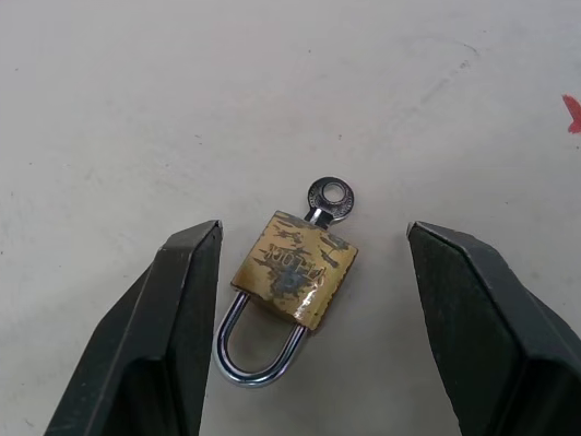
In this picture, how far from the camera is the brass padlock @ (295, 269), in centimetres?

10.3 cm

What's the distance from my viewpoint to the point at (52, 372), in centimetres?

10.9 cm

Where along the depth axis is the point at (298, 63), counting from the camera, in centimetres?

14.5 cm

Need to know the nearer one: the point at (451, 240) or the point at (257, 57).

the point at (451, 240)

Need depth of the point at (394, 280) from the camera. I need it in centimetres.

10.8 cm

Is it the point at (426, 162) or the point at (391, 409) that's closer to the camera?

the point at (391, 409)

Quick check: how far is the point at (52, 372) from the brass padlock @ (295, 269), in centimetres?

6.9 cm

